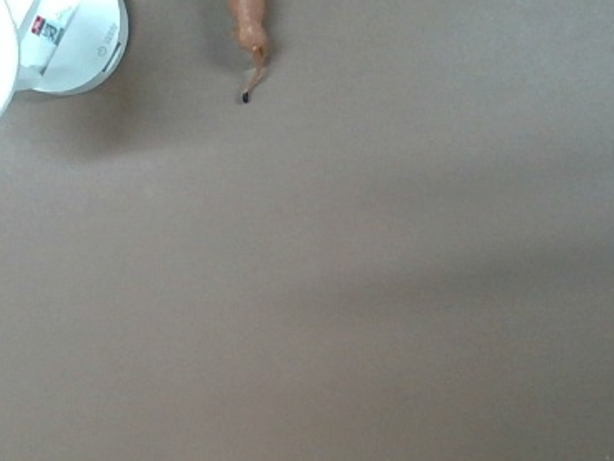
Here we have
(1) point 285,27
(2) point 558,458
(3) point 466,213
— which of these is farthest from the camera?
(2) point 558,458

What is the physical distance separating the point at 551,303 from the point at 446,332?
10.0 centimetres

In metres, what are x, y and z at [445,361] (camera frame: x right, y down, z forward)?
(0.131, 0.127, 0.628)

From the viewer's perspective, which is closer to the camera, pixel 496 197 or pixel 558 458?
pixel 496 197

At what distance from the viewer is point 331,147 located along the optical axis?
592 millimetres

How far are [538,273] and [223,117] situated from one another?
1.062ft

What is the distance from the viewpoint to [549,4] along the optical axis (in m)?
0.595

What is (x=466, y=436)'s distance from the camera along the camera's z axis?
2.100 feet

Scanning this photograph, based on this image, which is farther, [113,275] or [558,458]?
[558,458]

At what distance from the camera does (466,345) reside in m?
0.628

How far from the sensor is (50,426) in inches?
23.56

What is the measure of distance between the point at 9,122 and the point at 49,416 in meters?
0.283

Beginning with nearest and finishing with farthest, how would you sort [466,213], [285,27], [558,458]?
1. [285,27]
2. [466,213]
3. [558,458]

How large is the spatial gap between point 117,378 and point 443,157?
36.7cm

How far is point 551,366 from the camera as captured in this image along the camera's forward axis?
0.639 meters

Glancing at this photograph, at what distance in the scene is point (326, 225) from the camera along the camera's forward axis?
1.969ft

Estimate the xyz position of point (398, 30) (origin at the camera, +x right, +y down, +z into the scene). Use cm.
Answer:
(7.6, -16.9, 58.5)

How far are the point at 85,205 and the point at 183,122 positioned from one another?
0.384 ft

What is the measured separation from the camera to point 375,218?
23.77 inches

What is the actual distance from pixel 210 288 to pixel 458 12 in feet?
1.058

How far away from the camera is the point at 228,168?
585mm

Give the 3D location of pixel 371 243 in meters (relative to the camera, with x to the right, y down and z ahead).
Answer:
(0.058, 0.014, 0.606)

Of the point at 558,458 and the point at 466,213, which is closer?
the point at 466,213
